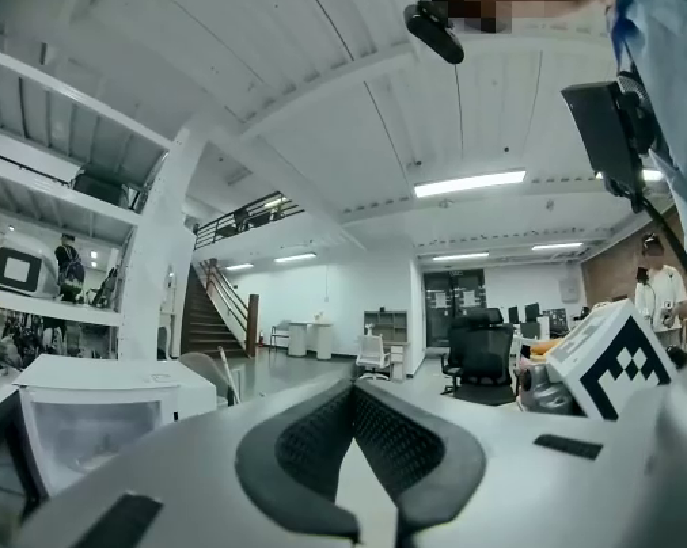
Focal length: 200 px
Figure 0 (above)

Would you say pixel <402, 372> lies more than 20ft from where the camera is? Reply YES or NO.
NO.
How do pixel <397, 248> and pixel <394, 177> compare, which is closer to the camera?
Pixel <394, 177>.
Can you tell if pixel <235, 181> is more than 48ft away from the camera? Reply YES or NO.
NO.
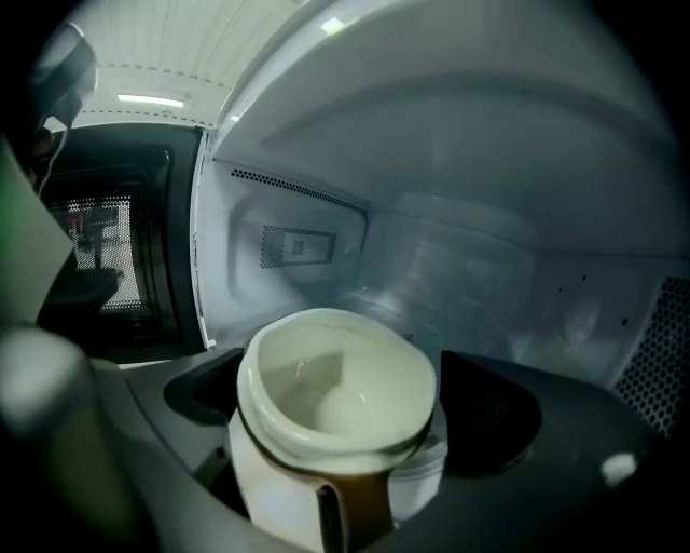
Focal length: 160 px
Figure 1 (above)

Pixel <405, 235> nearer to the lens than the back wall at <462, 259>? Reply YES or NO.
NO.
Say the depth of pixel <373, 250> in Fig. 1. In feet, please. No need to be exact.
1ft.
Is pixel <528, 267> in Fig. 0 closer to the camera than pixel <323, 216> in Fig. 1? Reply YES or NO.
NO.
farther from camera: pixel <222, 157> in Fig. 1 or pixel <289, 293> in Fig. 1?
Pixel <289, 293> in Fig. 1.
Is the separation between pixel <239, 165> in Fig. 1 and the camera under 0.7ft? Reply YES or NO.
YES.
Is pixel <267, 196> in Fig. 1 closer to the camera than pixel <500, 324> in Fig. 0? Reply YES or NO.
YES.
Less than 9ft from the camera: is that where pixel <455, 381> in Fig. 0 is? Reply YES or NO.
YES.
